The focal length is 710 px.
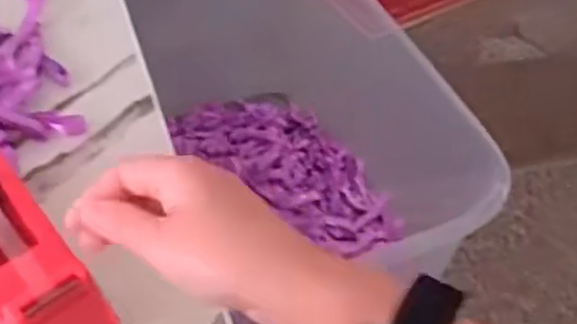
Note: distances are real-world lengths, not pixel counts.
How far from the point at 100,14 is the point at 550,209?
997mm

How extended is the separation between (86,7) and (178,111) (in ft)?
1.521

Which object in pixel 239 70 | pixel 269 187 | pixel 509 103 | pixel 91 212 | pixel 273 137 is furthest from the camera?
pixel 509 103

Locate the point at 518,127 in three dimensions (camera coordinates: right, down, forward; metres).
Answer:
(0.549, -0.084, 1.734)

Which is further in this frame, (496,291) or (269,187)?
(496,291)

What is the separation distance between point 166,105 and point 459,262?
64.3 cm

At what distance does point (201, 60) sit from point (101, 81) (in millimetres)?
510

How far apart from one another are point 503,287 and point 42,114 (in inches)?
41.57

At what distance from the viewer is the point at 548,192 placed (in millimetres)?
1338

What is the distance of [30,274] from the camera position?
351 millimetres

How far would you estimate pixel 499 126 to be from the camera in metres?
1.770

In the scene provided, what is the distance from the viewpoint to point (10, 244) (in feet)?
1.213

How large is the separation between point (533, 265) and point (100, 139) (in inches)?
40.49

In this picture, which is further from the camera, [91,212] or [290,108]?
[290,108]

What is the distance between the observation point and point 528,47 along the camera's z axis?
1.896 m

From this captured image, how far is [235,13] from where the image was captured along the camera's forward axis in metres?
0.990

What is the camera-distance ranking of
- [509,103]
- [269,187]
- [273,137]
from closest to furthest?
[269,187], [273,137], [509,103]

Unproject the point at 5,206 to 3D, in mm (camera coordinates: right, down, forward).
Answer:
(-157, 25, 386)

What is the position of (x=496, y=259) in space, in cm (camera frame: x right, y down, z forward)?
(38.8, 18.2, 136.2)

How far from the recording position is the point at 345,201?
0.889 m

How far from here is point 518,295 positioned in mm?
1330

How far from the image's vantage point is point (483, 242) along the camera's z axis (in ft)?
4.542

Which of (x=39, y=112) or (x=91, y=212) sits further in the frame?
(x=39, y=112)
